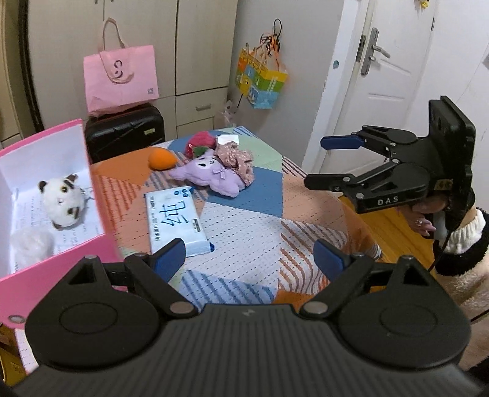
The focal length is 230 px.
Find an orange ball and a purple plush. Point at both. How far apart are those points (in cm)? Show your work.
Orange ball: pixel (162, 159), depth ≈ 39.4 cm
Purple plush: pixel (204, 170), depth ≈ 36.6 cm
Gap across the image ≈ 8.9 cm
Depth gap = 39.4 - 36.6 = 2.8 cm
Total distance = sqrt(gap across the image^2 + depth gap^2) = sqrt(8.9^2 + 2.8^2) = 9.3 cm
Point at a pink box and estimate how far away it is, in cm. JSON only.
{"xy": [55, 152], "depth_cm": 30.7}
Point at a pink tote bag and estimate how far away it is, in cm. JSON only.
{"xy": [121, 81], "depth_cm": 76.2}
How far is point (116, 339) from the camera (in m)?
0.039
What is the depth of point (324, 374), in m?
0.032
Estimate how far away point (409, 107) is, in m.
1.224
